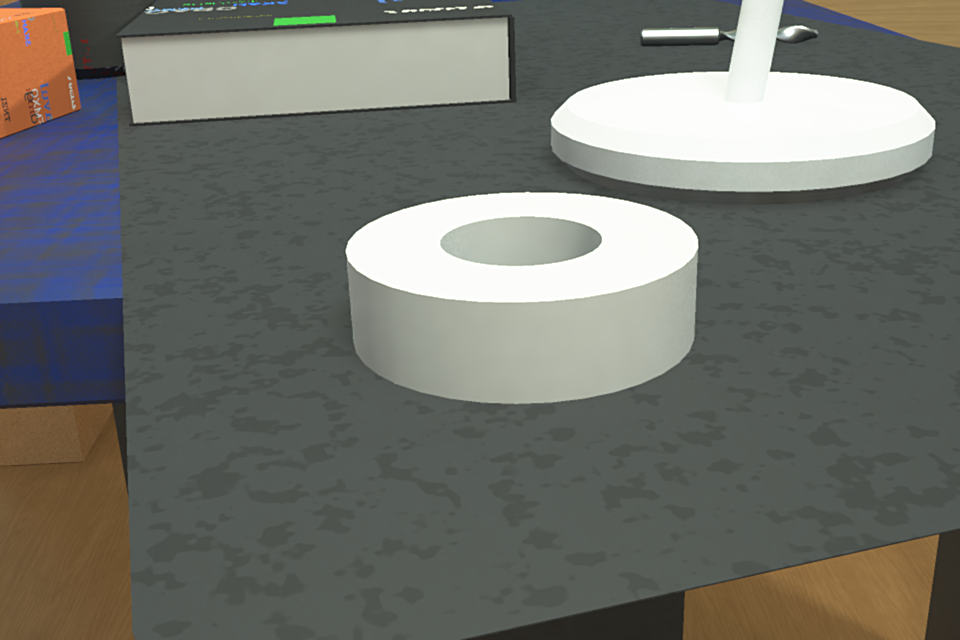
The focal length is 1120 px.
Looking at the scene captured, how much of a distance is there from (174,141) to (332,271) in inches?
6.52

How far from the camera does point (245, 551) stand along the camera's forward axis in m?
0.155

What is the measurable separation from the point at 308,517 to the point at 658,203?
0.173 m

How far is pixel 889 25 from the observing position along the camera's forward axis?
8.621 feet

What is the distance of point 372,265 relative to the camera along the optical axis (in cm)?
20.8

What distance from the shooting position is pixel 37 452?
190.0 cm

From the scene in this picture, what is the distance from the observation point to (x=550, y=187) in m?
0.327

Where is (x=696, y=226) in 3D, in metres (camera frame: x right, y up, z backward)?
(0.056, 0.024, -0.287)

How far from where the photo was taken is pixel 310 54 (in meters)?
0.431

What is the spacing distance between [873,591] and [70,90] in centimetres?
133.8

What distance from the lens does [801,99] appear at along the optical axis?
0.343 m

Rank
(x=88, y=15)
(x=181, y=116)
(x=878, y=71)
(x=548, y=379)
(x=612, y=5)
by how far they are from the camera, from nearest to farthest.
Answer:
(x=548, y=379)
(x=181, y=116)
(x=878, y=71)
(x=88, y=15)
(x=612, y=5)

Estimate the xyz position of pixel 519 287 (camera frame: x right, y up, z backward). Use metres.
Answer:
(0.007, 0.006, -0.195)

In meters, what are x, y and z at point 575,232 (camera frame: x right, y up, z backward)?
(0.020, 0.018, -0.231)

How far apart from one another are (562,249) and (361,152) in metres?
0.158

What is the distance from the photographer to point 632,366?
199 mm

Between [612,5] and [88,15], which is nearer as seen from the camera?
[88,15]

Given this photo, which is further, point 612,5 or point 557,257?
point 612,5

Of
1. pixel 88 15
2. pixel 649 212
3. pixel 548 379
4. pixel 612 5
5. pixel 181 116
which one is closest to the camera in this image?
pixel 548 379

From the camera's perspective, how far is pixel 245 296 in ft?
0.821

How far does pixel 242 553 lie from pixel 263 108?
0.307 m

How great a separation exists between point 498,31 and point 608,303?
27.0 centimetres
